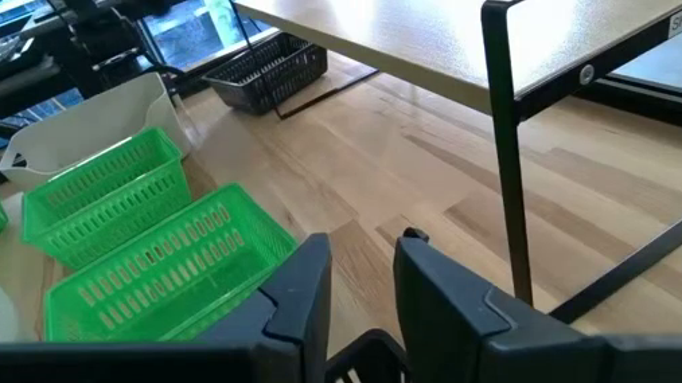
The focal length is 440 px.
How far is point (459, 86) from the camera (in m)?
0.18
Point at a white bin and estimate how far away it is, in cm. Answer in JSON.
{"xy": [59, 141], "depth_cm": 58.7}
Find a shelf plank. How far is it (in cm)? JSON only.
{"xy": [385, 4], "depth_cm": 29.1}
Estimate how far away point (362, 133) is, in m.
0.47
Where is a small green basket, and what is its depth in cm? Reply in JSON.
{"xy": [106, 200], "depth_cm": 38.9}
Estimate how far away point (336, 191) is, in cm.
39.6
